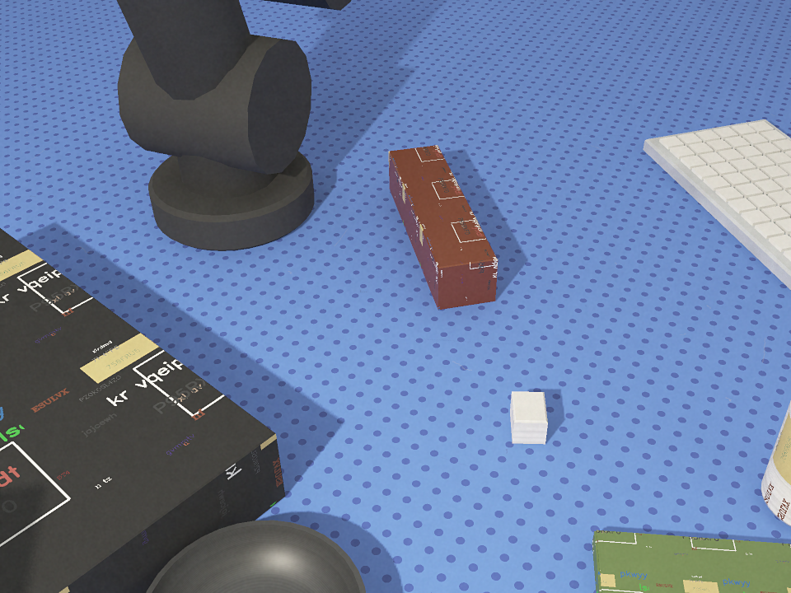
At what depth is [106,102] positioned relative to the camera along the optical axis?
95.1cm

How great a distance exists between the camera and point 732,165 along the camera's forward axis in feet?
2.595

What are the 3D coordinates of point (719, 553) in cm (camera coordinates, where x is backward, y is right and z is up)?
(-47.9, 17.5, -13.8)

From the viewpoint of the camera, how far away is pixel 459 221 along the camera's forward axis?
68.5cm

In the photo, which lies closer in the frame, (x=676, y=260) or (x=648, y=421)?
(x=648, y=421)

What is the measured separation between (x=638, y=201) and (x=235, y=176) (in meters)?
0.347

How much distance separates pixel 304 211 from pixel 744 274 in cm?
35.8

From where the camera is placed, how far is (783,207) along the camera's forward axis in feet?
2.413

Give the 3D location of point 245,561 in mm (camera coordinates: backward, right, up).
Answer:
(-482, -82, -144)

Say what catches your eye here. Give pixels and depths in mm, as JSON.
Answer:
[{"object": "block", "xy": [528, 417], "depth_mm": 547}]

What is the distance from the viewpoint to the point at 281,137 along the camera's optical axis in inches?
27.92

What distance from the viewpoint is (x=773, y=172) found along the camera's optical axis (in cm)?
77.7

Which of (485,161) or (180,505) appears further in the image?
(485,161)

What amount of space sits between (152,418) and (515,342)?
0.856ft

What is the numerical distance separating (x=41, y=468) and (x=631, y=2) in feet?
3.139

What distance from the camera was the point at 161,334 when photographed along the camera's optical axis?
64.9 centimetres

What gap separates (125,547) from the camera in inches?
17.35

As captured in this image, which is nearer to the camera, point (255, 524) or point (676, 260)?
point (255, 524)
